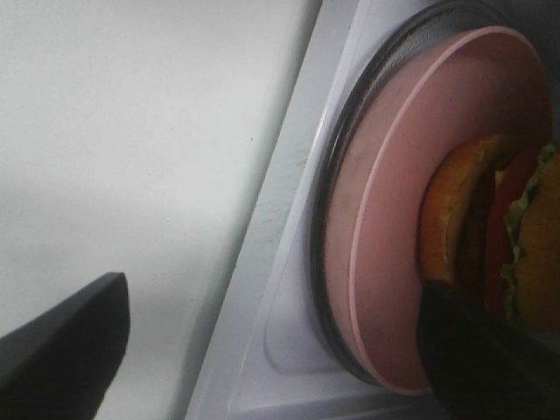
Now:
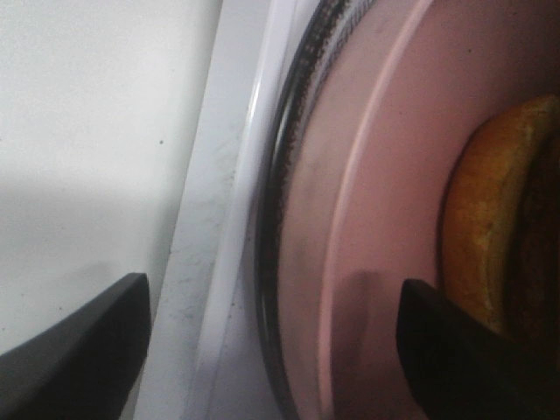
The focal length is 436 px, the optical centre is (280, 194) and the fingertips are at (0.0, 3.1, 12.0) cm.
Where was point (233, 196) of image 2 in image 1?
[304, 173]
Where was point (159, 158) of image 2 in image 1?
[250, 148]
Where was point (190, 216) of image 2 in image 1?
[272, 183]
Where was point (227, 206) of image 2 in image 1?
[299, 179]
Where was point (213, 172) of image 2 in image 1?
[291, 159]
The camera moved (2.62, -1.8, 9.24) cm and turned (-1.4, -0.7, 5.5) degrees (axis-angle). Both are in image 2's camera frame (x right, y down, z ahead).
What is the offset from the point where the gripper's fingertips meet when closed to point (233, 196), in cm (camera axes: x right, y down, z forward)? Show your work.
In image 1: (304, 173)
Lens distortion: small
Without the rotation = (304, 173) rotated by (1.4, 0.7, -5.5) degrees = (307, 160)
Parallax in x = 307 − 233 = 74 px
Pixels from centre = 307 − 280 = 27 px
Depth = (focal length × move right − pixels from centre × move ahead) ÷ parallax = (436 × 2.62 − 27 × 9.24) ÷ 74 = (1142.32 − 249.48) ÷ 74 = 892.84 ÷ 74 = 12.1 cm
Right of the camera = (x − centre x) × depth ÷ focal length = (233 − 280) × 12.1 ÷ 436 = -1.3 cm
Down from the camera = (y − centre y) × depth ÷ focal length = (196 − 194) × 12.1 ÷ 436 = 0.1 cm
From the fingertips = (right, down, depth) − fingertips = (-1.3, 0.1, 12.1) − (0.0, 3.1, 12.0) = (-1.3, -3.0, 0.1) cm
Would closing now pinch that exact spot? no
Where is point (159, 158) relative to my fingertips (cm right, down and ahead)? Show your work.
In image 1: (250, 148)
Lens distortion: small
Without the rotation = (250, 148) rotated by (1.4, 0.7, -5.5) degrees = (250, 140)
Parallax in x = 250 − 159 = 91 px
Pixels from centre = 250 − 280 = -30 px
Depth = (focal length × move right − pixels from centre × move ahead) ÷ parallax = (436 × 2.62 − (-30) × 9.24) ÷ 91 = (1142.32 − (-277.2)) ÷ 91 = 1419.52 ÷ 91 = 15.6 cm
Right of the camera = (x − centre x) × depth ÷ focal length = (159 − 280) × 15.6 ÷ 436 = -4.3 cm
Down from the camera = (y − centre y) × depth ÷ focal length = (158 − 194) × 15.6 ÷ 436 = -1.3 cm
From the fingertips = (right, down, depth) − fingertips = (-4.3, -1.3, 15.6) − (0.0, 3.1, 12.0) = (-4.3, -4.4, 3.6) cm
Would closing now pinch that exact spot? no
